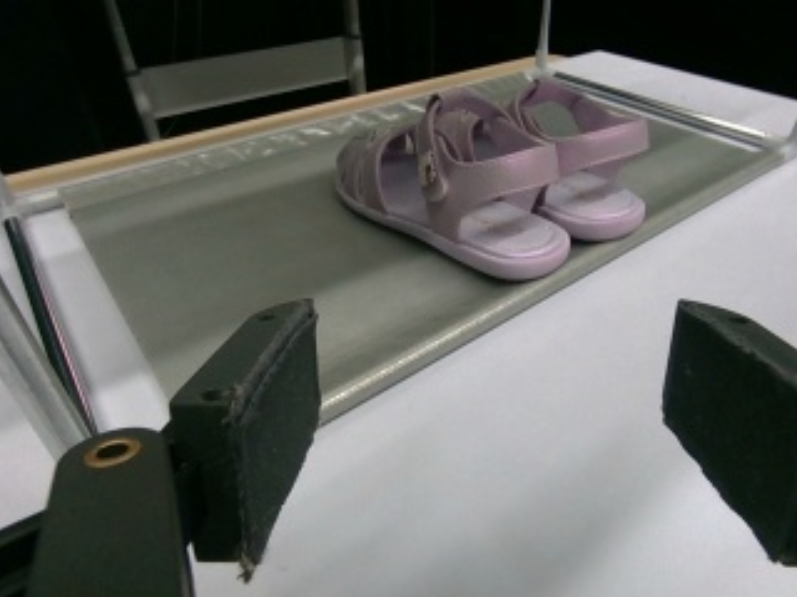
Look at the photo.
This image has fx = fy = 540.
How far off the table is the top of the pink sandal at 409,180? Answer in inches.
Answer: 2.5
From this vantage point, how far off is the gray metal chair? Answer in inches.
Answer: 65.8
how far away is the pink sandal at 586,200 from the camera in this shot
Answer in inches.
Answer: 11.9
